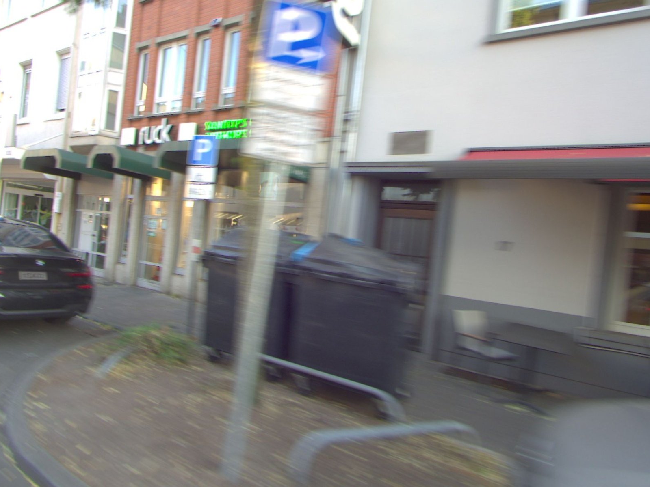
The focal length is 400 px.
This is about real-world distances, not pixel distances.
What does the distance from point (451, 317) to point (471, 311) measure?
1.04 ft

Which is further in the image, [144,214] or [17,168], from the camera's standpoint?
[17,168]

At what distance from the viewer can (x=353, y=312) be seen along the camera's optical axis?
377 cm

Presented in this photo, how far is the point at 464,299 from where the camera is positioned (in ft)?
19.1

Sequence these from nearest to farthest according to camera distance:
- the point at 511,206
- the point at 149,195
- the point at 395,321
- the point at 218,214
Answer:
the point at 395,321, the point at 511,206, the point at 218,214, the point at 149,195

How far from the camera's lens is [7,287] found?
448 cm

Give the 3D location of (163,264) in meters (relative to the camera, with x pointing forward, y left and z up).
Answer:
(9.03, 3.67, -0.46)

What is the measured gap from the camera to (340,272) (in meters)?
3.74

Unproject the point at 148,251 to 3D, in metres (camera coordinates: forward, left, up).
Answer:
(10.02, 4.45, -0.20)

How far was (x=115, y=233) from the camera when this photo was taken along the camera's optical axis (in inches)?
394

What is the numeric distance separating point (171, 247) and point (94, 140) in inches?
147

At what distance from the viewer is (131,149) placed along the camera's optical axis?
32.8 feet

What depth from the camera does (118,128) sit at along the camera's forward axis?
1023cm

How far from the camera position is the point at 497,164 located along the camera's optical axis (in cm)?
388

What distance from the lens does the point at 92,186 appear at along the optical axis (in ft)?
35.9

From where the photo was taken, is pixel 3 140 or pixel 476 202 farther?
pixel 3 140

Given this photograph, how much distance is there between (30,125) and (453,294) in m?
14.1

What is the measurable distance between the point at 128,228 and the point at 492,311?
920 cm

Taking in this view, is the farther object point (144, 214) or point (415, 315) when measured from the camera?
point (144, 214)

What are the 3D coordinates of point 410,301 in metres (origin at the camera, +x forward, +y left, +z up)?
(3.58, -0.77, -0.50)

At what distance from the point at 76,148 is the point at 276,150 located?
34.8 feet

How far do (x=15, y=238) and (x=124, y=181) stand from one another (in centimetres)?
553

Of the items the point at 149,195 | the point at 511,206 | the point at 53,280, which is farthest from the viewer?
the point at 149,195
